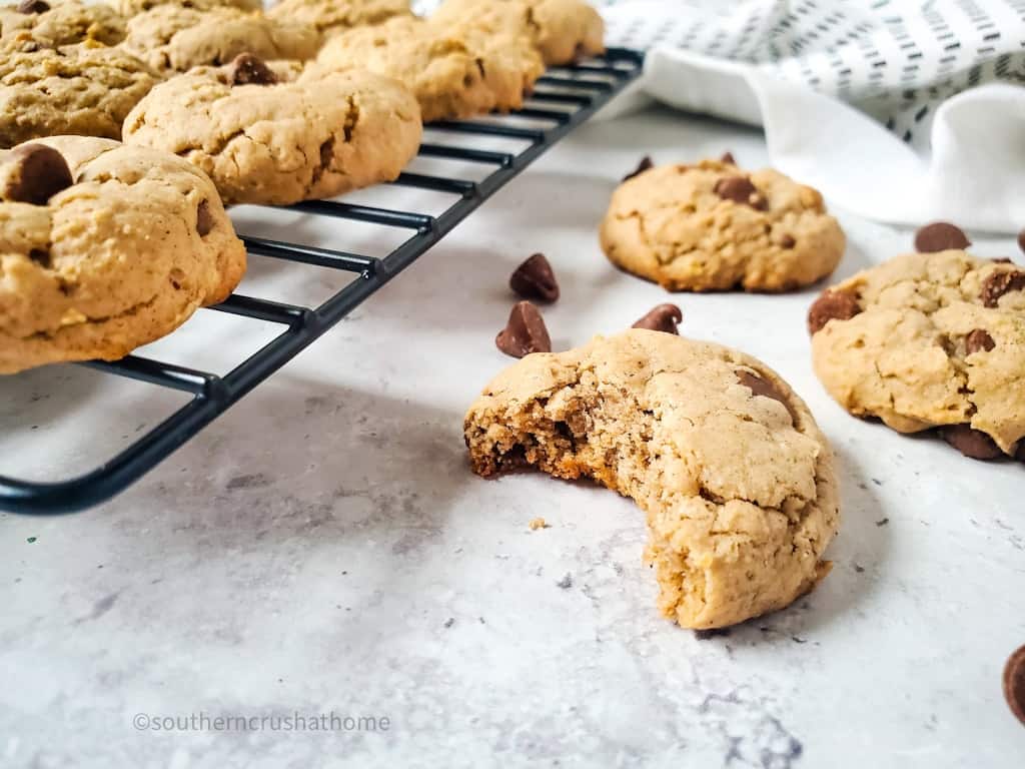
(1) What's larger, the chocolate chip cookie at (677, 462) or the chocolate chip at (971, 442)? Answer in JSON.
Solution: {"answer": "chocolate chip cookie"}
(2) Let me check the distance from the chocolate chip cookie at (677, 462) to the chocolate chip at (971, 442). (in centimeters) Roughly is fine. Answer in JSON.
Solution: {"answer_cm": 6}
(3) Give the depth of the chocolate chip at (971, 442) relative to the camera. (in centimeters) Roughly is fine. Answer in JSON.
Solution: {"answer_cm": 24}
